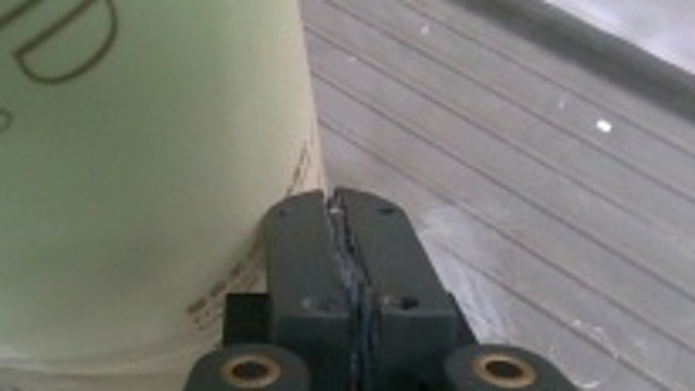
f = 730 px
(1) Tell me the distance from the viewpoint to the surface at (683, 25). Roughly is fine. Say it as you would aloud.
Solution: Seventeen centimetres
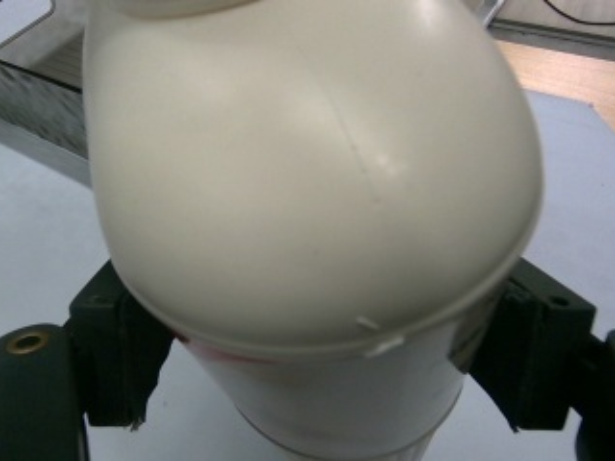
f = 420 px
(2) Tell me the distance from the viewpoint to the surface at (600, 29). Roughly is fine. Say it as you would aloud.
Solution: One hundred forty-six centimetres
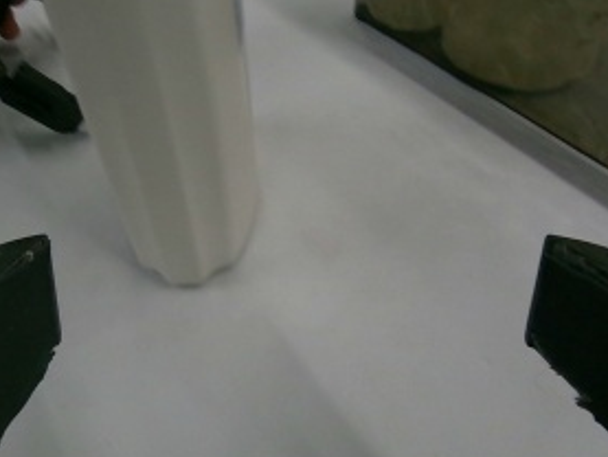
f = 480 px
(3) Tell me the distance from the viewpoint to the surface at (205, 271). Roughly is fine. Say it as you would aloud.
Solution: Eighteen centimetres
